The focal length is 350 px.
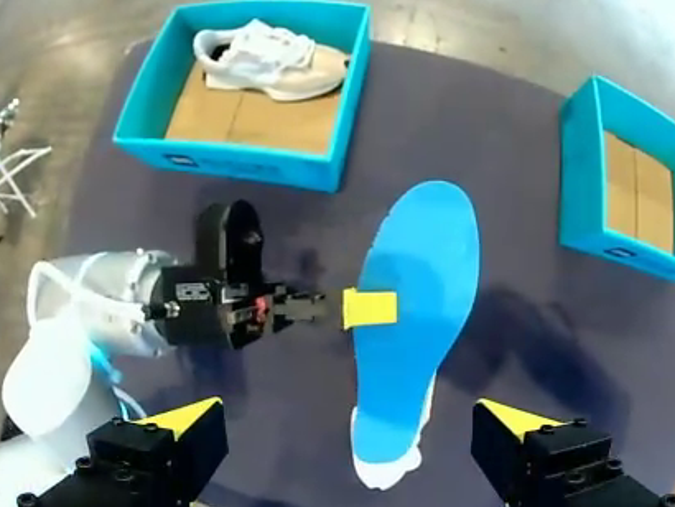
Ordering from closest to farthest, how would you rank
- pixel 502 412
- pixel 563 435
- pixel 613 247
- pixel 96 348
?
1. pixel 563 435
2. pixel 502 412
3. pixel 96 348
4. pixel 613 247

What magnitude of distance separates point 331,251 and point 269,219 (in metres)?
0.12

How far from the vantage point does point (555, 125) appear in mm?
563

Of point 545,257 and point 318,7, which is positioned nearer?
point 318,7

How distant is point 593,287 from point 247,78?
0.74m

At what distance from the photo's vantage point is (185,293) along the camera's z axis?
0.781 ft

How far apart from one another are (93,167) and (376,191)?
24.26 inches

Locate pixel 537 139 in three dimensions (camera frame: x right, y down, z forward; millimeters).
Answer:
(380, -228, 562)

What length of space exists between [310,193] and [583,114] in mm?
515

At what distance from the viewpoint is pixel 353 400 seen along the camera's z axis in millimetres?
535

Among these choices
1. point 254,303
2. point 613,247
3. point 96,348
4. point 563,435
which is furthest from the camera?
point 613,247

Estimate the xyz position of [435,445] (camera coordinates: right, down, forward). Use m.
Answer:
(0.169, 0.330, 0.516)

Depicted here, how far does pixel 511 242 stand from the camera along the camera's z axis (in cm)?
54.6

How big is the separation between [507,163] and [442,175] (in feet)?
0.43

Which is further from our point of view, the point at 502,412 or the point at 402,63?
the point at 402,63

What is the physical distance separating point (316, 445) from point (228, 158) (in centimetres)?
48.9

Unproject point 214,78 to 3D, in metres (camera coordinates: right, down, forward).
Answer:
(-0.232, -0.334, 0.568)

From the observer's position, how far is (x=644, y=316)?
0.51 metres

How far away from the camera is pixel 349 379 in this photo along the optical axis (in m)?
0.54

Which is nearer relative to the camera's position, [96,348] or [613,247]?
[96,348]

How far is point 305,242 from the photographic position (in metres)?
0.57

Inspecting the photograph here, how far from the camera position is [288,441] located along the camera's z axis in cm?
53.4

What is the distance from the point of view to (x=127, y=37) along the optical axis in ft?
5.32
